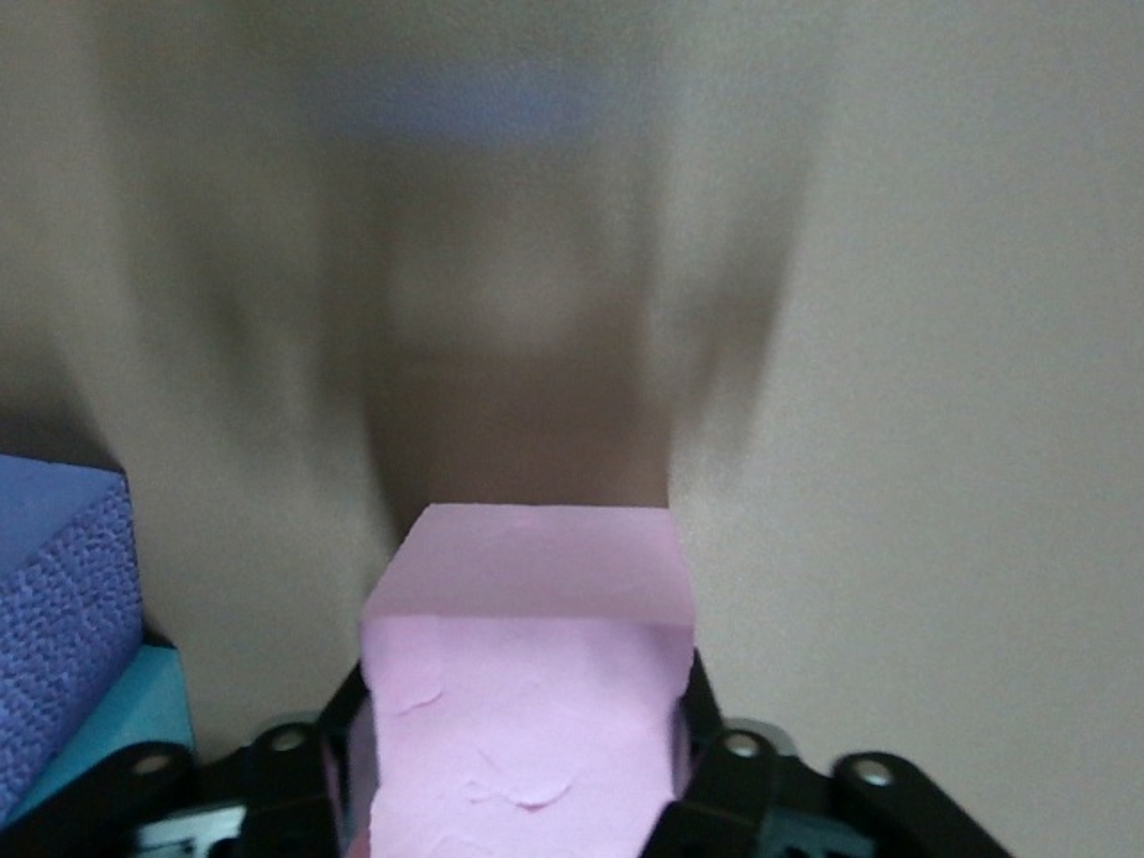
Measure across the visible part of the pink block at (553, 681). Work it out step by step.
Real span ≈ 6.1 cm
Edge pixels: (367, 681), (685, 681)
Span in the image = 685 − 367 = 318 px
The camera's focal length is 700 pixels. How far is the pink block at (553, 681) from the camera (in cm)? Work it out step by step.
Distance from the camera = focal length × real span ÷ span in the image = 700 × 6.1 ÷ 318 = 13.4 cm
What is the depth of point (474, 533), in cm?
16.2
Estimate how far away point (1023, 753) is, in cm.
22.0
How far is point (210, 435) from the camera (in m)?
0.172
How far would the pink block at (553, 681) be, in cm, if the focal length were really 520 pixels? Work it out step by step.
Distance from the camera = focal length × real span ÷ span in the image = 520 × 6.1 ÷ 318 = 10.0 cm
